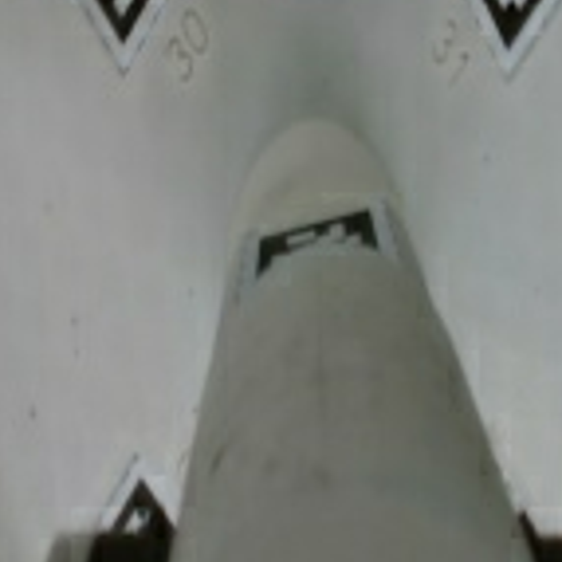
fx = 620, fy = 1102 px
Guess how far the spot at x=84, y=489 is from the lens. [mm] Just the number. 158
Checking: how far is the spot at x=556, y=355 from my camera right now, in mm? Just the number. 154
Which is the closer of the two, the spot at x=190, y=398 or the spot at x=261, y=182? spot at x=261, y=182
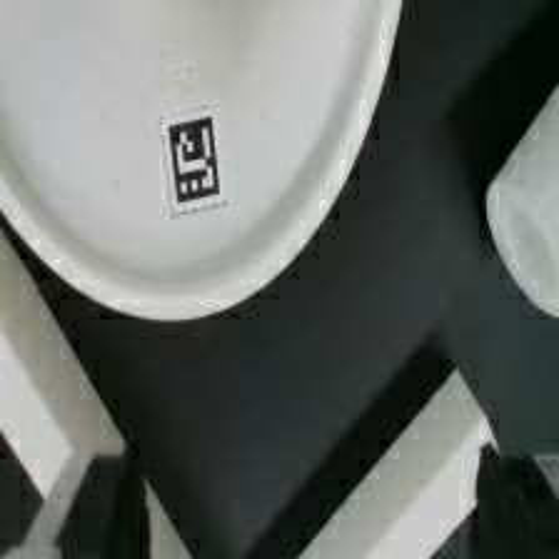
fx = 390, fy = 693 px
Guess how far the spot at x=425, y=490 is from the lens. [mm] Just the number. 186
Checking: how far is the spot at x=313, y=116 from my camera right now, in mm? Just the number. 181
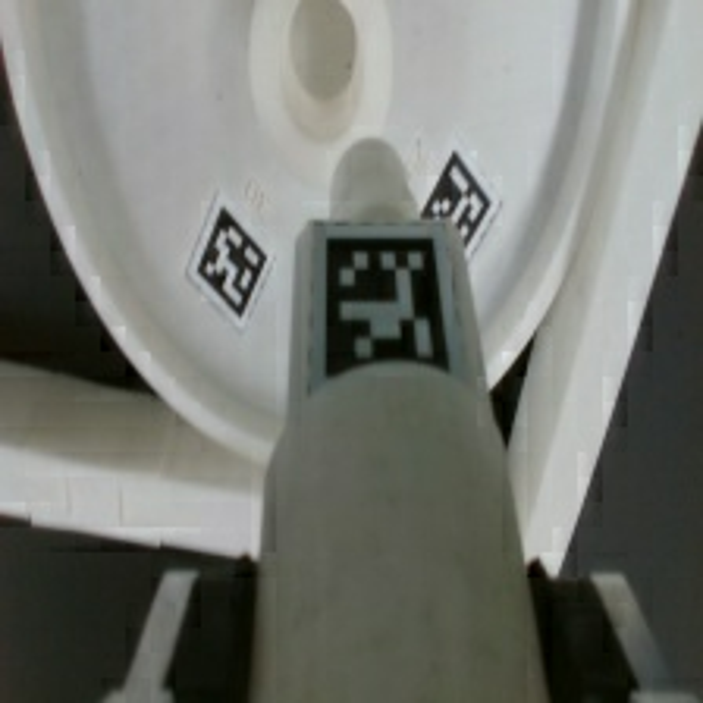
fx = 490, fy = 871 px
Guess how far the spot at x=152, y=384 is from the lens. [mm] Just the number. 193
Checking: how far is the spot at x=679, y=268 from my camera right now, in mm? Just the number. 208
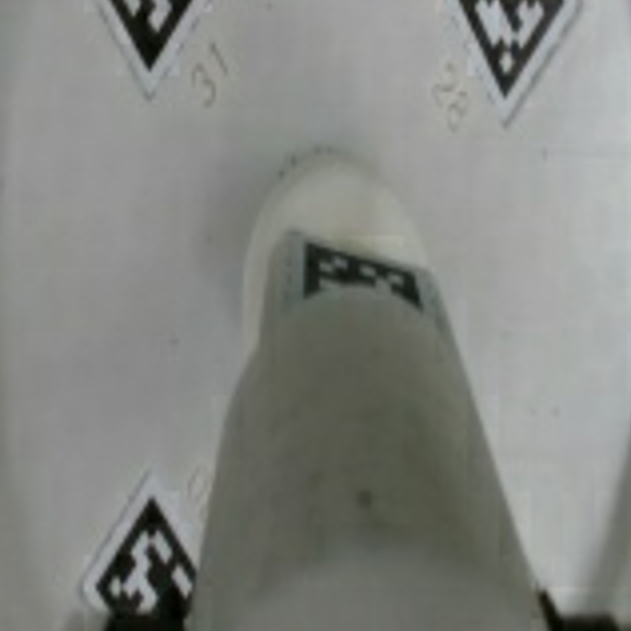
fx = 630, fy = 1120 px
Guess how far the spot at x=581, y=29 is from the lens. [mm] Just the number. 163
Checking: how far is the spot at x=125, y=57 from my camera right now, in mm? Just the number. 151
